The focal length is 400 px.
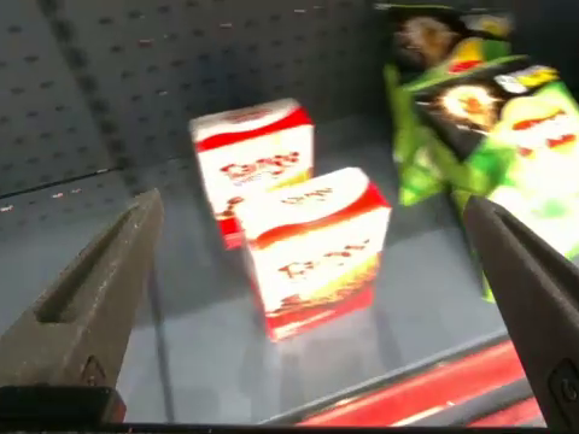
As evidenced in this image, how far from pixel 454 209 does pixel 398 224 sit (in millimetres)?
70

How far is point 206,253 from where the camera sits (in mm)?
433

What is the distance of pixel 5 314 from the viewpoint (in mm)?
401

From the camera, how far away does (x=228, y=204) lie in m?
0.375

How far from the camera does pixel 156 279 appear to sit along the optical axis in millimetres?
415

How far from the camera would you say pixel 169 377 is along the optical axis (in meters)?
0.347

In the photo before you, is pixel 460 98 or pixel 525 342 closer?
pixel 525 342

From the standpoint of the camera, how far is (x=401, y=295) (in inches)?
15.09

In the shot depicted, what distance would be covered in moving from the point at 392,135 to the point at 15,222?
47.0 centimetres

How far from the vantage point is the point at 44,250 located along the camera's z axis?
1.473ft

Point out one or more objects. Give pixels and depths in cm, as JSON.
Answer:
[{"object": "green bags", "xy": [507, 133], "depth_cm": 33.8}]

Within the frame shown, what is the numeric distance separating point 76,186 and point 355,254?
31.9 cm

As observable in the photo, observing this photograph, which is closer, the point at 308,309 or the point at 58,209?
the point at 308,309

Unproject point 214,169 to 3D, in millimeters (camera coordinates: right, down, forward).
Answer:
(-66, -42, 342)

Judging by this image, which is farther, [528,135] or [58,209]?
[58,209]

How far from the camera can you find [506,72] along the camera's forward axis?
14.81 inches

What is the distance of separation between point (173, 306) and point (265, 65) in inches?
10.60

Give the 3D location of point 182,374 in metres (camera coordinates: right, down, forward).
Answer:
(-0.095, 0.140, 0.348)
